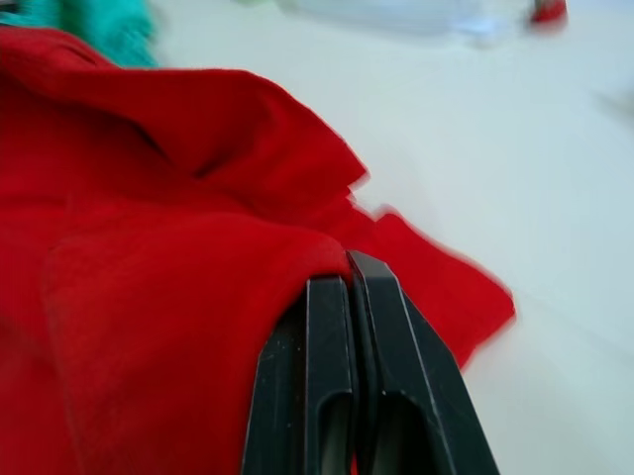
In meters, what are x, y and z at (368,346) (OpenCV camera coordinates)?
(0.008, 0.018, 0.061)

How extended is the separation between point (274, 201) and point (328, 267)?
9.0cm

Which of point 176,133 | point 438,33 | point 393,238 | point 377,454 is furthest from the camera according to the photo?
point 438,33

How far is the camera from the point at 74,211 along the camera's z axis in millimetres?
135

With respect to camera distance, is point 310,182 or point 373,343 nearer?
point 373,343

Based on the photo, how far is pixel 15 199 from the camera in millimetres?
136

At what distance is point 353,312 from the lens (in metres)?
0.067

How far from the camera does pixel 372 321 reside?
0.209 feet

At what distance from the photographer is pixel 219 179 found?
152 mm

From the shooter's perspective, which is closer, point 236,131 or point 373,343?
point 373,343

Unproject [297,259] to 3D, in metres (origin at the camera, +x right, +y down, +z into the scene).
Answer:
(-0.004, 0.005, 0.078)

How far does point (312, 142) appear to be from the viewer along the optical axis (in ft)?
0.480

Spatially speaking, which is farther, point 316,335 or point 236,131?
point 236,131

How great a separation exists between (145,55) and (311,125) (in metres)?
0.309

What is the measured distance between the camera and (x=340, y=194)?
0.173 m

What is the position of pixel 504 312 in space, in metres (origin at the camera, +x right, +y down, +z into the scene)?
(0.081, 0.033, 0.166)

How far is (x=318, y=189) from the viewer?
0.163 metres

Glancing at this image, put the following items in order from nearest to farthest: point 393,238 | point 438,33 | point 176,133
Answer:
1. point 176,133
2. point 393,238
3. point 438,33

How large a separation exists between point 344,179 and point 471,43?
0.943 ft

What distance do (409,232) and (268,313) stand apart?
14.0 cm

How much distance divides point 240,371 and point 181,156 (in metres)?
0.100

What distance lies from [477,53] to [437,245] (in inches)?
9.73

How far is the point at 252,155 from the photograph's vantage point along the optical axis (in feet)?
0.473
